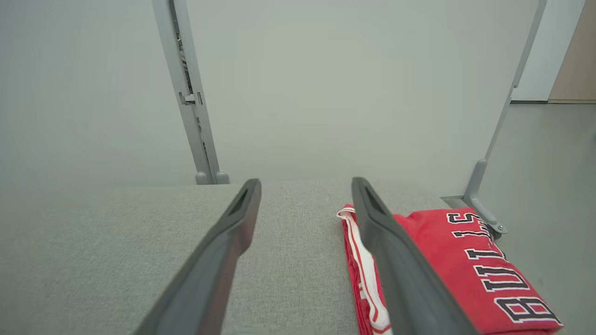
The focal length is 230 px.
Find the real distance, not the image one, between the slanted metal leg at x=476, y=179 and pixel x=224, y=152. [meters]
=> 0.911
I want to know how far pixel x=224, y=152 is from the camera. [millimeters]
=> 752
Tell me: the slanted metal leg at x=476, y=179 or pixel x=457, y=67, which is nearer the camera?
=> pixel x=457, y=67
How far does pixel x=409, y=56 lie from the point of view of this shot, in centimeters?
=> 64.8
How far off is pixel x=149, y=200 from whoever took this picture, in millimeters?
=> 416
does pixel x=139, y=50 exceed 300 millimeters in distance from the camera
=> yes
